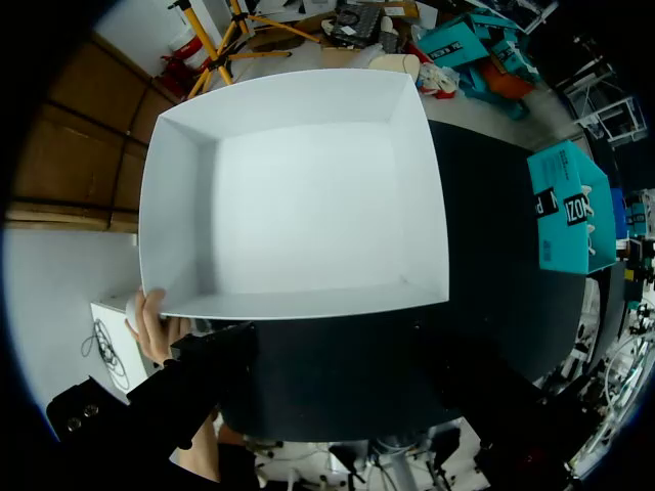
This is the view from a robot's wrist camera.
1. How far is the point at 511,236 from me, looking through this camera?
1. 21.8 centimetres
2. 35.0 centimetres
2
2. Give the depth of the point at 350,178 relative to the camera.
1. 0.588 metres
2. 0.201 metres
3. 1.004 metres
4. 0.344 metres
4
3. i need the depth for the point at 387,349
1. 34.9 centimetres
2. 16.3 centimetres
1
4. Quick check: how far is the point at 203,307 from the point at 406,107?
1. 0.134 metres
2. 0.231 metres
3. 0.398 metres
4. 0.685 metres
3
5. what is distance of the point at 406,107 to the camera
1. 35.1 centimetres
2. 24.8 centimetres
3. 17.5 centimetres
2
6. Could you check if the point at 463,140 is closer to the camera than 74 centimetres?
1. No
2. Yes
2
